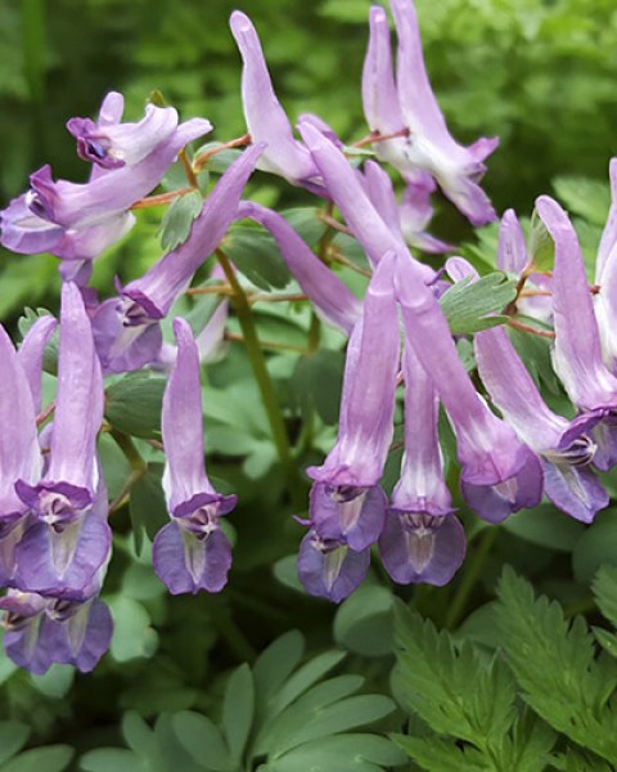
longest extent of the purple flower at (68, 474) (cm): 2.3
the pink-purple tubular bloom at (189, 485) breadth (cm): 0.5
object width the purple flower at (68, 474) (cm): 0.6
viewer distance to the purple flower at (68, 474) (cm): 12.6
the green leaf at (453, 683) camera depth (cm): 13.3
measured distance the pink-purple tubular bloom at (189, 485) to the green stem at (260, 373) (cm): 2.7
longest extent of the pink-purple tubular bloom at (189, 485) (cm): 2.1
